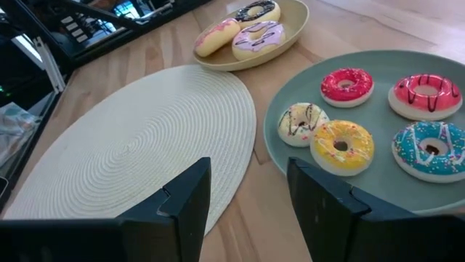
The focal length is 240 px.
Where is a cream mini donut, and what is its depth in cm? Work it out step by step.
Pixel: (219, 36)
Endpoints: (195, 51), (237, 22)
Apparent size = sqrt((237 - 195)**2 + (51 - 22)**2) = 51 px
Real size ~ 8.0 cm
Distance from the camera = focal length * real size / apparent size = 240 * 8.0 / 51 = 37.6 cm
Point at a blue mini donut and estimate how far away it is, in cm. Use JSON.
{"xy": [429, 145], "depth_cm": 17.0}
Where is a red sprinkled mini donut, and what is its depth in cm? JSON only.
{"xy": [347, 84], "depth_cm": 23.5}
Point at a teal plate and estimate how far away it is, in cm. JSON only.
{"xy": [418, 196], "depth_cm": 16.0}
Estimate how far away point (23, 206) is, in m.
0.32
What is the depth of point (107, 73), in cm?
54.8
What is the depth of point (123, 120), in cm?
37.5
